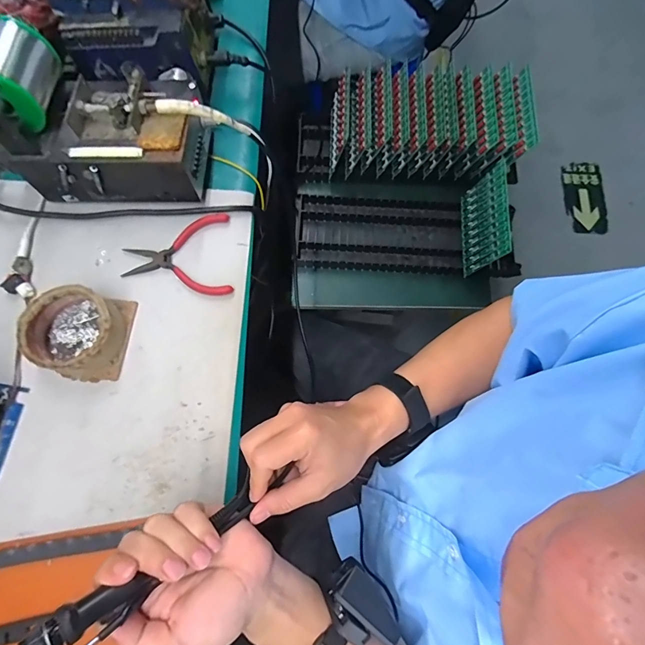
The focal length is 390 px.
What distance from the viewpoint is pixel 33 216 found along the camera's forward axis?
44.2 cm

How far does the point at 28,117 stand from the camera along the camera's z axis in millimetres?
379

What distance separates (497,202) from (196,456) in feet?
1.90

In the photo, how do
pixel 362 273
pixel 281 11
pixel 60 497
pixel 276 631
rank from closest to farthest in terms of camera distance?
1. pixel 276 631
2. pixel 60 497
3. pixel 362 273
4. pixel 281 11

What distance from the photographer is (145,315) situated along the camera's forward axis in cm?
42.7

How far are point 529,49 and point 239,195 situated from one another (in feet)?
5.35

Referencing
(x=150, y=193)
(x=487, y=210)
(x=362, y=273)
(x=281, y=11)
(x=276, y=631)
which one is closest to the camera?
(x=276, y=631)

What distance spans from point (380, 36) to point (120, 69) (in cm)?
56.9

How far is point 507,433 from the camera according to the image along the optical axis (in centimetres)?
28.8

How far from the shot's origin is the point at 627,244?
1.25 meters

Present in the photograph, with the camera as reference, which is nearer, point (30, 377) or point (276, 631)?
point (276, 631)

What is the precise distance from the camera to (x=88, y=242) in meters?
0.45

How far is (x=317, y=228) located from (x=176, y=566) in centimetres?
60.5

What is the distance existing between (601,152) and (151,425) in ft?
5.21

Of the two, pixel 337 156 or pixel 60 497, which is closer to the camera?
pixel 60 497

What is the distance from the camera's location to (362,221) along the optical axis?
75.7 cm

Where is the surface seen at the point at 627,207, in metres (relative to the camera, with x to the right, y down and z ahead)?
(0.977, -0.370, 1.265)

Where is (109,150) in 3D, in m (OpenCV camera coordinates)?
(-0.212, -0.172, 0.393)

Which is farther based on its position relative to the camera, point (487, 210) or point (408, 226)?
point (408, 226)

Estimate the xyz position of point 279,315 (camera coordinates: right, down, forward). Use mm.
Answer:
(-81, -14, 743)

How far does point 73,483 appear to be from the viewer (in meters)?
0.38

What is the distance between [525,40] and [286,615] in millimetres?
1908

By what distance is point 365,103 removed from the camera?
2.238ft
